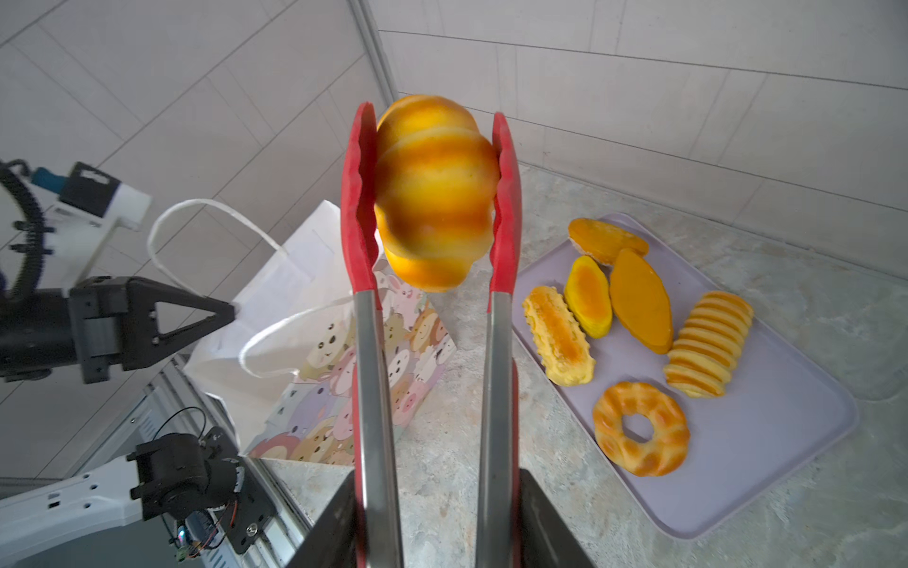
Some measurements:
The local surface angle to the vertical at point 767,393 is 87 deg.
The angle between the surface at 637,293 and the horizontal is 25 deg.
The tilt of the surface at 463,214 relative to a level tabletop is 52 deg.
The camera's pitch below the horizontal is 56 deg.
